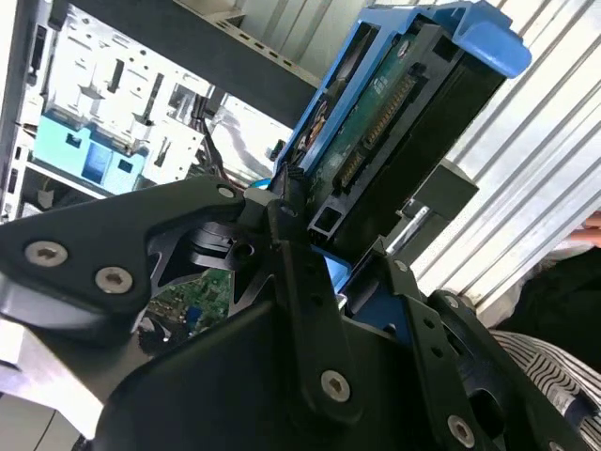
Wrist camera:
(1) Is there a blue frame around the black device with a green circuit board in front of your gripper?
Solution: Yes, there is.
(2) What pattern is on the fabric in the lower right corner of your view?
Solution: It has dark and light stripes.
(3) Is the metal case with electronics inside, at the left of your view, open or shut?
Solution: It's open.
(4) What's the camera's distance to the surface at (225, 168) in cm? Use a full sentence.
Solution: In camera coordinates, the surface at (225, 168) has a depth of 49 cm.
